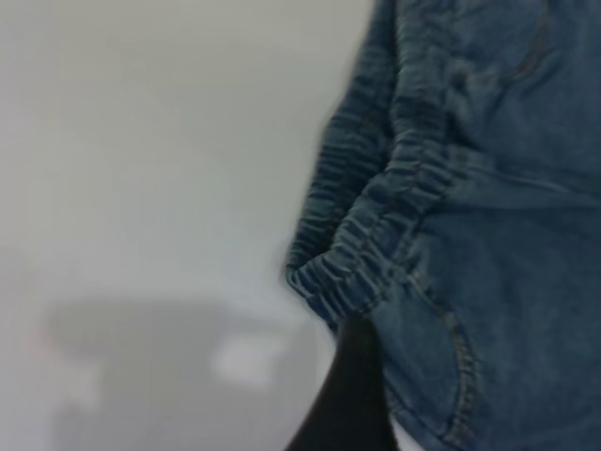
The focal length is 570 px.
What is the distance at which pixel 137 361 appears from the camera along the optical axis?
0.314m

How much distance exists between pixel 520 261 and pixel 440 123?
0.106m

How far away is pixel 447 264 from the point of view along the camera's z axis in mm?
367

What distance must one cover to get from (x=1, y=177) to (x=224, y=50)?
15.1 cm

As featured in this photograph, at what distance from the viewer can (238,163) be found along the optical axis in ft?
1.154

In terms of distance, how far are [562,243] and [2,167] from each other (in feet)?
1.153

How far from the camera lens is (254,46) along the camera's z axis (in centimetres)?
37.1

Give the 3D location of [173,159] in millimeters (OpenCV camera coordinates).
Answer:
(-79, -43, 342)

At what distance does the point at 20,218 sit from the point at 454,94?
11.08 inches

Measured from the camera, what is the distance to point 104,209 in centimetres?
32.6

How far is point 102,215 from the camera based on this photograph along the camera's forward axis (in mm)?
325

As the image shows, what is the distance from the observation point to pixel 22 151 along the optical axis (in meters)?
0.321

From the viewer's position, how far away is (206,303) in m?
0.329

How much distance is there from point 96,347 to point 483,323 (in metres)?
0.231

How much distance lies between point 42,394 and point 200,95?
0.190 m

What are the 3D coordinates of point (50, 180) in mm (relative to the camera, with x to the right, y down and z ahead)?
(-142, -29, 322)

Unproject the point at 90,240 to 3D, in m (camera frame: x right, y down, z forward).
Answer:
(-0.120, 0.004, 0.320)

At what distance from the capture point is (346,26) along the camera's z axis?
0.392 meters
